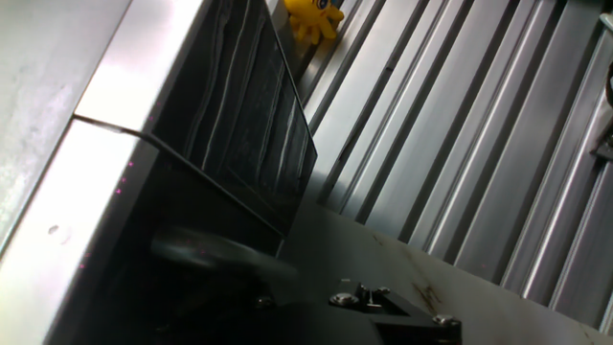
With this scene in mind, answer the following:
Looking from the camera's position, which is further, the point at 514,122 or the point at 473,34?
the point at 473,34

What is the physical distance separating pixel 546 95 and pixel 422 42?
12.3cm

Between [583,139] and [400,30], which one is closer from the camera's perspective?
[583,139]

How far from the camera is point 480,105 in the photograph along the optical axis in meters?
0.40

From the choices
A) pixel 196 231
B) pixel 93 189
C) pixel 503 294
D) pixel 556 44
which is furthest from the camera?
pixel 556 44

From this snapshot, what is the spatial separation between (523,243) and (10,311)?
1.166ft

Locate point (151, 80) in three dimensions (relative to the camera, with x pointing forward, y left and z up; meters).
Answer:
(0.136, 0.049, 0.028)

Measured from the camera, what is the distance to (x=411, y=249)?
36.6 centimetres

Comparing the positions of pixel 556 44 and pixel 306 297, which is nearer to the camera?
pixel 306 297

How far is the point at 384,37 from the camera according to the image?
1.426 ft

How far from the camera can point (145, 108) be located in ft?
0.44

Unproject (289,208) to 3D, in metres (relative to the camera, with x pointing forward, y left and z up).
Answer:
(0.348, 0.016, -0.032)

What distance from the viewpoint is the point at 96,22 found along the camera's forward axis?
0.15m

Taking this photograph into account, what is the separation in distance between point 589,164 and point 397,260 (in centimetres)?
18.5

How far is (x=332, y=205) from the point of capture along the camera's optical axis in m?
0.39

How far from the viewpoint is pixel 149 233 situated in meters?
0.15

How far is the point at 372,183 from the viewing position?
39.3 centimetres

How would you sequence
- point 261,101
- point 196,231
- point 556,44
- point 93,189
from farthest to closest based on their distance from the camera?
1. point 556,44
2. point 261,101
3. point 196,231
4. point 93,189

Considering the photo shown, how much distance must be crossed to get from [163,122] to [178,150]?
0.02 m

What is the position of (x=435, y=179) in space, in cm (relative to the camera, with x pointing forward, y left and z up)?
(38.6, -11.2, -1.0)

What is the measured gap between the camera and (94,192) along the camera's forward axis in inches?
5.03

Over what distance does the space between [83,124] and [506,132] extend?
1.165ft

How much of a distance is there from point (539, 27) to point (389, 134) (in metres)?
0.18
